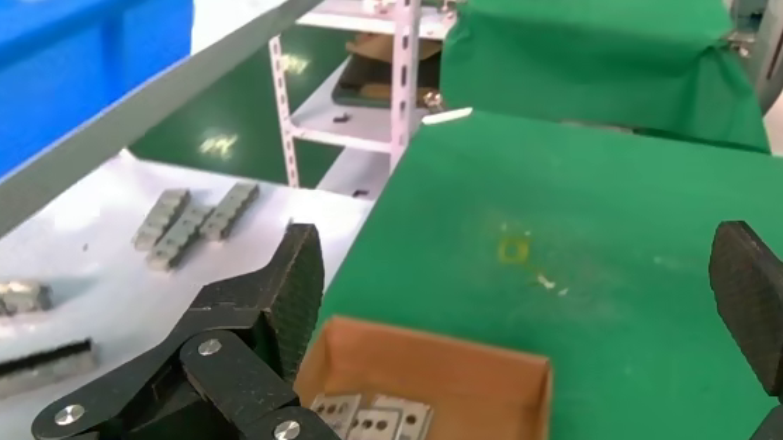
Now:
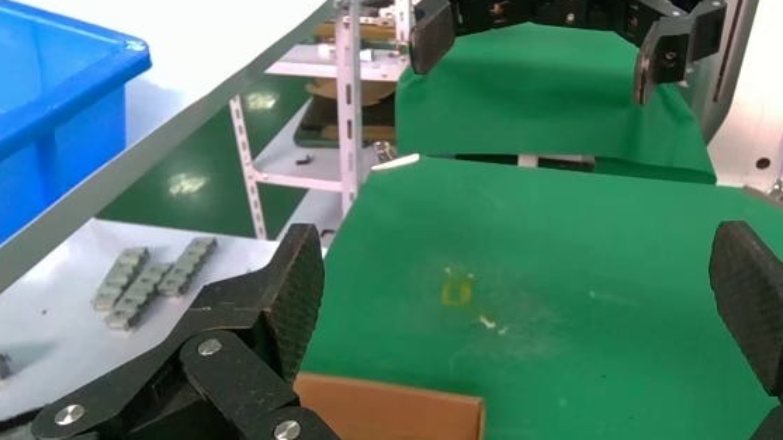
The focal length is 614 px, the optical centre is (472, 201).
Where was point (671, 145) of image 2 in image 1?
[727, 118]
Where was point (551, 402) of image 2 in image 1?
[617, 369]
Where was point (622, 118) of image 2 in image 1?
[676, 88]
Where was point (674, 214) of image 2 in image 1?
[742, 184]
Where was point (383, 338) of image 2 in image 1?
[437, 291]
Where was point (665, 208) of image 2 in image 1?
[732, 177]
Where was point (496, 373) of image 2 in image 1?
[558, 335]
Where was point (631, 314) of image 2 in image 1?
[700, 283]
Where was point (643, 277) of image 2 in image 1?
[711, 246]
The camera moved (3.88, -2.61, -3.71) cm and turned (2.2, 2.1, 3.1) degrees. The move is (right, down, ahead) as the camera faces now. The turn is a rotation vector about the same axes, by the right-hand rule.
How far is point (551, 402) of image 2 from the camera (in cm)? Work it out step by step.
In image 1: (617, 369)
Lens distortion: small
With the camera's turn undone = (617, 369) rotated by (-2.2, -2.1, -3.1) degrees = (604, 386)
Parallax in x = 604 - 551 = 53 px
Pixels from centre = 604 - 472 = 132 px
Depth = (focal length * move right - pixels from centre * move ahead) / parallax = (614 * 3.88 - 132 * (-3.71)) / 53 = (2382.32 - (-489.72)) / 53 = 2872.04 / 53 = 54.2 cm
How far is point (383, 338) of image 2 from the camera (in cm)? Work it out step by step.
In image 1: (437, 291)
Lens distortion: small
With the camera's turn undone = (437, 291) rotated by (-2.2, -2.1, -3.1) degrees = (420, 318)
Parallax in x = 420 - 383 = 37 px
Pixels from centre = 420 - 472 = -52 px
Depth = (focal length * move right - pixels from centre * move ahead) / parallax = (614 * 3.88 - (-52) * (-3.71)) / 37 = (2382.32 - 192.92) / 37 = 2189.4 / 37 = 59.2 cm
